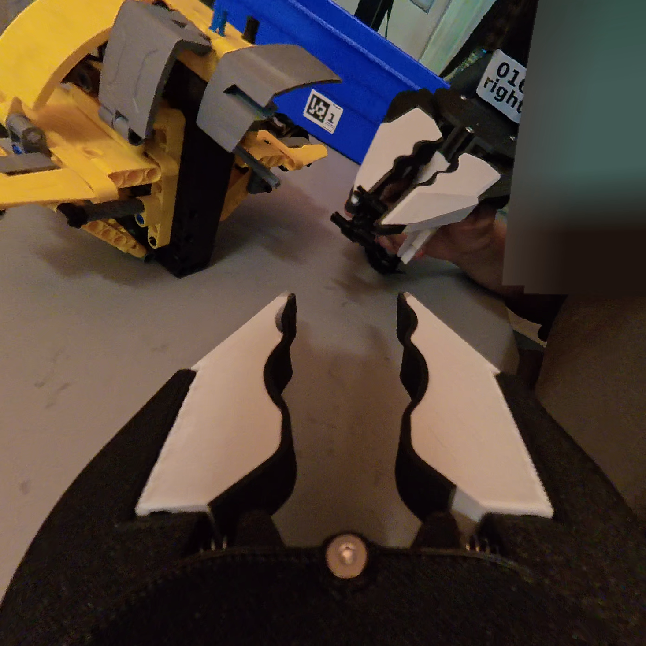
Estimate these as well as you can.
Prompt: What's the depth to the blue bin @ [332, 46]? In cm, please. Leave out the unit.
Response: 37.0

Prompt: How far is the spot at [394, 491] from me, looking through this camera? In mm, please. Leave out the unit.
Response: 184

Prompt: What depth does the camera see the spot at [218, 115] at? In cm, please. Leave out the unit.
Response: 13.2

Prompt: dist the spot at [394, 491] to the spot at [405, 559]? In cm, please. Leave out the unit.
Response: 14.7

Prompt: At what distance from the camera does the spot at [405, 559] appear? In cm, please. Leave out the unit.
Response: 5.0

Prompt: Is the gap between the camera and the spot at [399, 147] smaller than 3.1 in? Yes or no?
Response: no

